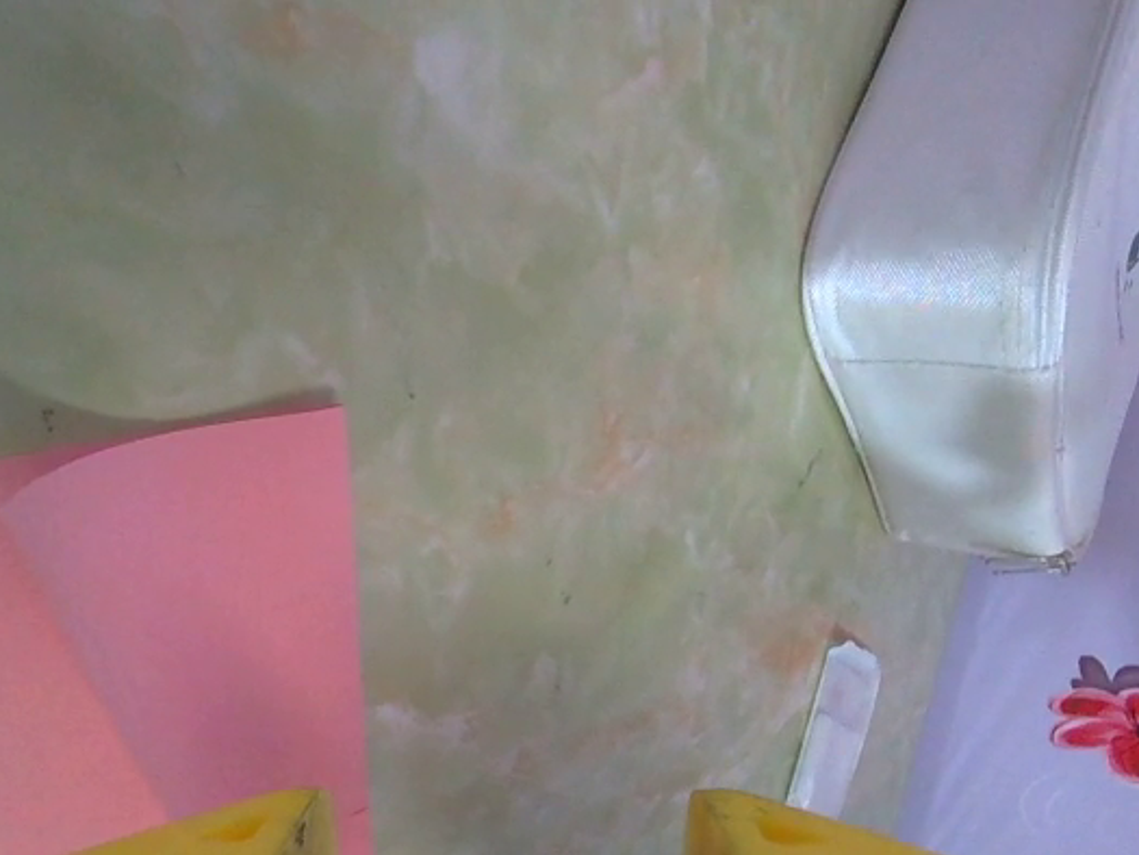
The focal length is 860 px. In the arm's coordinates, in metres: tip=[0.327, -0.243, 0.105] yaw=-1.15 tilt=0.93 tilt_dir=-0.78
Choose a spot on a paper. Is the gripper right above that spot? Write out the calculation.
Paper: at (72, 652)
Where the gripper would land: (115, 605)
Error right in the picture: about -0.007 m
Error up in the picture: about -0.007 m
Picture right, in the arm's axes = (cos(yaw), sin(yaw)) = (cos(-1.15), sin(-1.15)) = (0.408, -0.913)
Picture up, in the arm's axes = (-sin(yaw), cos(yaw)) = (0.913, 0.408)
Move = error right * picture right + error up * picture up = -0.007 * (0.408, -0.913) + (-0.007) * (0.913, 0.408) = (-0.009, 0.004) m
Goal = tip + move = (0.327, -0.243) + (-0.009, 0.004) = (0.318, -0.239) m
Length of the move = sqrt((-0.009)^2 + 0.004^2) = 0.010 m
Lined up (within 0.02 m)? 0.010 < 0.02, so yes
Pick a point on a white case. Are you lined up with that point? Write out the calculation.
White case: at (992, 239)
Where the gripper would land: (115, 605)
Error right in the picture: about 0.282 m
Error up in the picture: about 0.081 m
Picture right, in the arm's axes = (cos(yaw), sin(yaw)) = (cos(-1.15), sin(-1.15)) = (0.408, -0.913)
Picture up, in the arm's axes = (-sin(yaw), cos(yaw)) = (0.913, 0.408)
Move = error right * picture right + error up * picture up = 0.282 * (0.408, -0.913) + 0.081 * (0.913, 0.408) = (0.189, -0.224) m
Goal = tip + move = (0.327, -0.243) + (0.189, -0.224) = (0.516, -0.467) m
Length of the move = sqrt(0.189^2 + (-0.224)^2) = 0.293 m
Lined up (within 0.02 m)? 0.293 >= 0.02, so no
